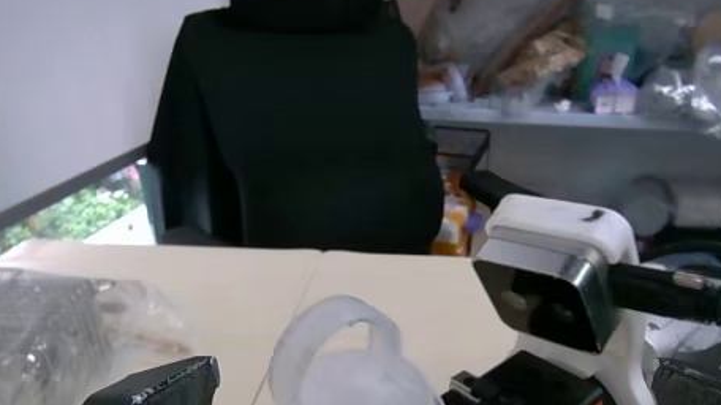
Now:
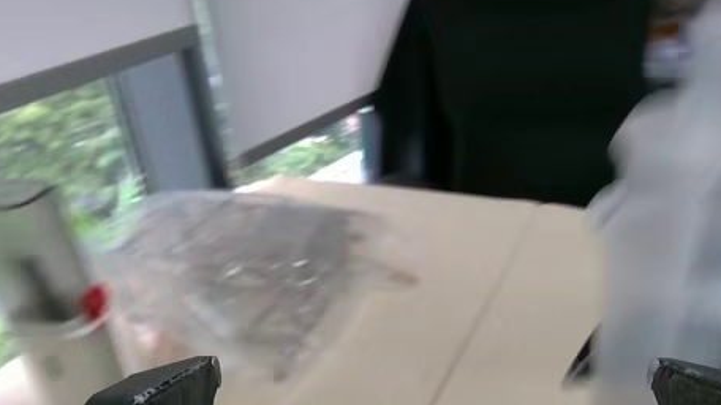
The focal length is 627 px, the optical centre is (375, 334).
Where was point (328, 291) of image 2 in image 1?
[75, 378]
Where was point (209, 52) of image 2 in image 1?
out of view
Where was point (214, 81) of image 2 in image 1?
out of view
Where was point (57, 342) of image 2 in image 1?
out of view
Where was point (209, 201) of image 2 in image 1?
out of view
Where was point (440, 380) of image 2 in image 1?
out of view
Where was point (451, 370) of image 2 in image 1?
out of view
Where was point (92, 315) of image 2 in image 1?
out of view
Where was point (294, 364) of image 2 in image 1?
out of view
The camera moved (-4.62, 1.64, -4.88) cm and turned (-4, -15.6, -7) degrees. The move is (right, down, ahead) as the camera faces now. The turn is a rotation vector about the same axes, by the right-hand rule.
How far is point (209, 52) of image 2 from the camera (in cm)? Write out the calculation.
Match in image 1: out of view, so can't triangulate
Estimated depth ~ 93.8 cm
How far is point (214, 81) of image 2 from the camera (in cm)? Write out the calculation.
Match in image 1: out of view, so can't triangulate
Estimated depth ~ 96.0 cm
